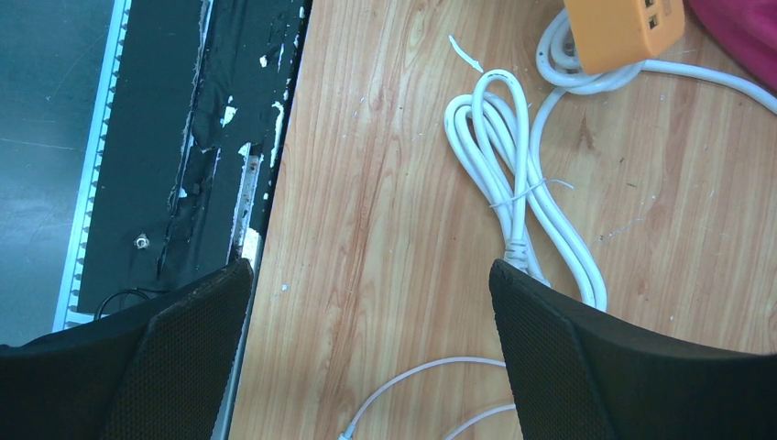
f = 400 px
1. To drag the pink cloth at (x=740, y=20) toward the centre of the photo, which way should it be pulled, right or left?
left
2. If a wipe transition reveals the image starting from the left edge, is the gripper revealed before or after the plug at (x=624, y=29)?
before
